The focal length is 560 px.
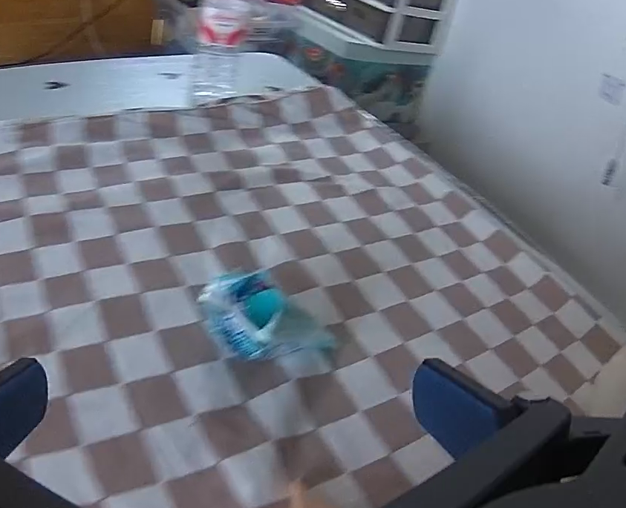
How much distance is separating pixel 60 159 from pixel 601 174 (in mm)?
1026

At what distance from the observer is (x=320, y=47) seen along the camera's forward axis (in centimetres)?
121.8

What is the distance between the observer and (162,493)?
294 millimetres

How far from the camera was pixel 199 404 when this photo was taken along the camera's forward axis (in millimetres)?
352

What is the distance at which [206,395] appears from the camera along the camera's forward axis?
0.361 metres

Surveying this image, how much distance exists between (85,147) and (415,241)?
14.40 inches

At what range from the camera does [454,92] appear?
131.7 centimetres

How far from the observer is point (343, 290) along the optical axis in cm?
48.5

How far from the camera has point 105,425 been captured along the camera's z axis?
0.318 meters

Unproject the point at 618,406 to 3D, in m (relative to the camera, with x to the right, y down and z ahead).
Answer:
(0.248, 0.121, 0.385)

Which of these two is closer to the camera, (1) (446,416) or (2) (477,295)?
(1) (446,416)

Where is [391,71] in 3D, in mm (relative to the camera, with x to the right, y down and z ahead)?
(196, -430, 1265)

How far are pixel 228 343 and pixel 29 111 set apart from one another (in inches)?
17.17

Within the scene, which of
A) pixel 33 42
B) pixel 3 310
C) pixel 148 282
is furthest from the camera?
pixel 33 42

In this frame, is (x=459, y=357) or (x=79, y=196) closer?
(x=459, y=357)

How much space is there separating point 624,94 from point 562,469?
3.683ft

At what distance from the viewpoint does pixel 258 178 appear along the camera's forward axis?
0.598m

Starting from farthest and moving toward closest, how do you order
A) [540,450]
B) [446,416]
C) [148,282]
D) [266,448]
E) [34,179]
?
[34,179] → [148,282] → [266,448] → [446,416] → [540,450]

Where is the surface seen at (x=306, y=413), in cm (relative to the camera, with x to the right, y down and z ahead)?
(-0.3, 10.9, 36.8)

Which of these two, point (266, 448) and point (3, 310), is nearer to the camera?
point (266, 448)

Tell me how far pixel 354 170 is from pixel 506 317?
0.865 feet

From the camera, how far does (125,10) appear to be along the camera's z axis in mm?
1301

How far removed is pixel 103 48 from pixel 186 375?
124.1cm
